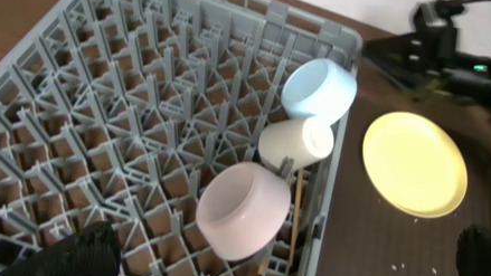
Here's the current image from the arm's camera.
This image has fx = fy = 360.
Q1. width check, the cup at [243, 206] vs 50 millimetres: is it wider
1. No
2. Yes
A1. 2. Yes

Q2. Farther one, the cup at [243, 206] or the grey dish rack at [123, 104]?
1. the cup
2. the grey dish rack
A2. 2. the grey dish rack

